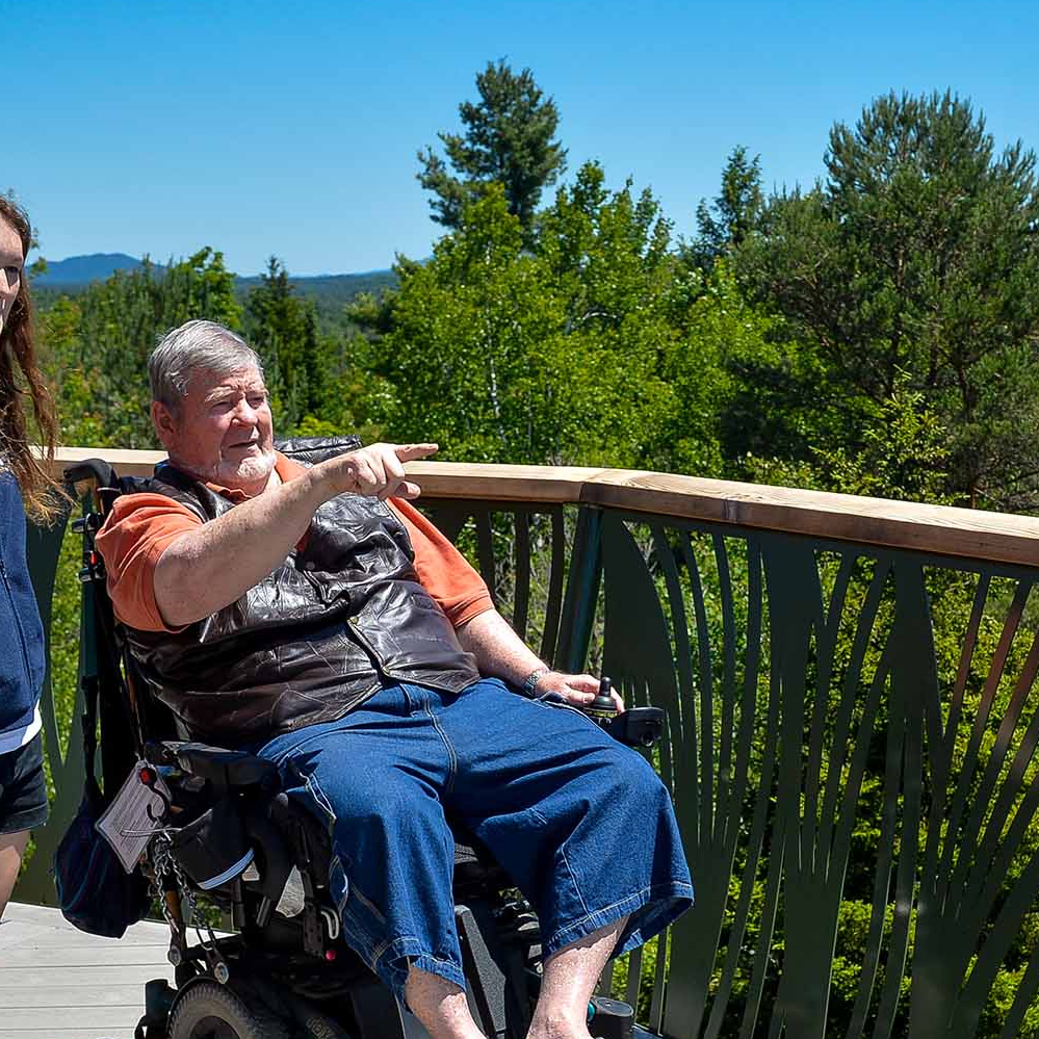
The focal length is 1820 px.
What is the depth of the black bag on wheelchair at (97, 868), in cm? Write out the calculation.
Edge pixels: (76, 813), (144, 916)
Real span ≈ 19.4 cm
Span in pixels = √((144 - 76)² + (916 - 813)²) = 123 px
Depth = focal length · real span / span in pixels = 1820 · 19.4 / 123 = 287.1 cm
